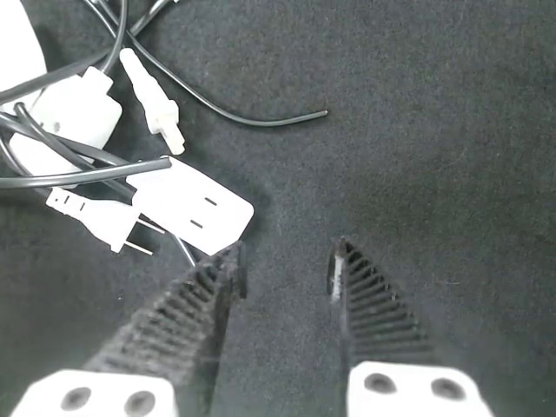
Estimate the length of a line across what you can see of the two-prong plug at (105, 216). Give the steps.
Actual size: about 1.9 cm
Endpoints: (93, 235), (117, 200)
Size in the image = sqrt((117 - 93)^2 + (235 - 200)^2) = 42 px
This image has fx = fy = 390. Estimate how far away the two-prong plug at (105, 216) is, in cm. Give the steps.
Depth = focal length * actual size / size in the image = 390 * 1.9 / 42 = 17.6 cm
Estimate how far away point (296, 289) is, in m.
0.199
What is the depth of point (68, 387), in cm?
7.4
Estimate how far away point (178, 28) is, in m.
0.192
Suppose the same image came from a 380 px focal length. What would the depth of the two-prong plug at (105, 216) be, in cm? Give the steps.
Depth = focal length * actual size / size in the image = 380 * 1.9 / 42 = 17.2 cm
